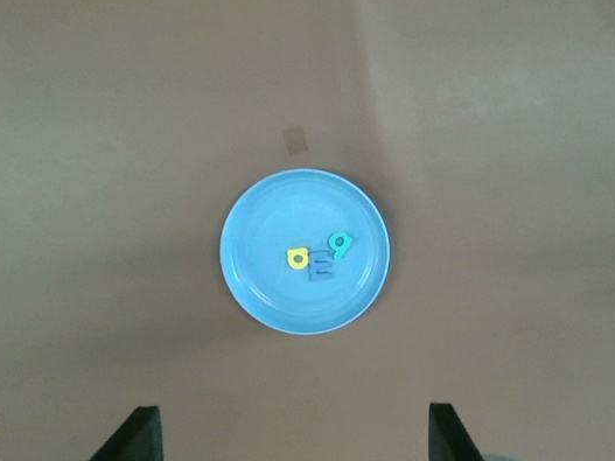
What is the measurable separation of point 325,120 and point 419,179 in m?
0.132

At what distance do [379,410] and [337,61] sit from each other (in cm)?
43.6

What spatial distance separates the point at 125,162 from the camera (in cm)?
54.3

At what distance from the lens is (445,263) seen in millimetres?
551

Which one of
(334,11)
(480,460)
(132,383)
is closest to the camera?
(480,460)

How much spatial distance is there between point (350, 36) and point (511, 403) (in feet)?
1.641

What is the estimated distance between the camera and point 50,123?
1.767 ft

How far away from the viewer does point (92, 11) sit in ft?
1.703

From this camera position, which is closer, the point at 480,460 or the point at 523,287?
the point at 480,460

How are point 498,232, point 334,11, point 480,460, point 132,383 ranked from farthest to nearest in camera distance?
point 132,383
point 498,232
point 334,11
point 480,460

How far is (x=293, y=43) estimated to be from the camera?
0.518 meters

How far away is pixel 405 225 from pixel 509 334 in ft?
0.643

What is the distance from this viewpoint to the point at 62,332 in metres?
0.575

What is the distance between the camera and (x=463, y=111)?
524 mm

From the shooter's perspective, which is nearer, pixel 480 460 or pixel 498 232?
pixel 480 460

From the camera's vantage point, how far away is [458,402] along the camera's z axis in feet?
1.887

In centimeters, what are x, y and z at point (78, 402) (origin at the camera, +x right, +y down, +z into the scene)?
(-29.6, 22.3, 58.9)

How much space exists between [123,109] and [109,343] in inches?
11.39

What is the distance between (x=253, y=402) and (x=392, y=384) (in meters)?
0.181

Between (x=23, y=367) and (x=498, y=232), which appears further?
(x=23, y=367)

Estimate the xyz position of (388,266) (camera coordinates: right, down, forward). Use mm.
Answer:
(95, 43, 527)

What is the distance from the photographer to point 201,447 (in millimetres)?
593

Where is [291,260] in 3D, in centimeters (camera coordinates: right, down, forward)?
(-1.9, 3.7, 54.7)
